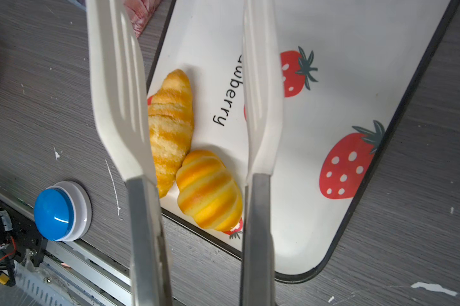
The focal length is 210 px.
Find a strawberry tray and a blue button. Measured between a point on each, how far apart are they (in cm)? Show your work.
Strawberry tray: pixel (359, 35), depth ≈ 21.1 cm
Blue button: pixel (53, 210), depth ≈ 30.5 cm
Gap across the image ≈ 40.7 cm
Depth gap = 30.5 - 21.1 = 9.4 cm
Total distance = √(gap across the image² + depth gap²) = √(40.7² + 9.4²) = 41.8 cm
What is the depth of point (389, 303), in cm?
21.7
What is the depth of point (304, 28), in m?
0.23
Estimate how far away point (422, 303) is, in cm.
20.8
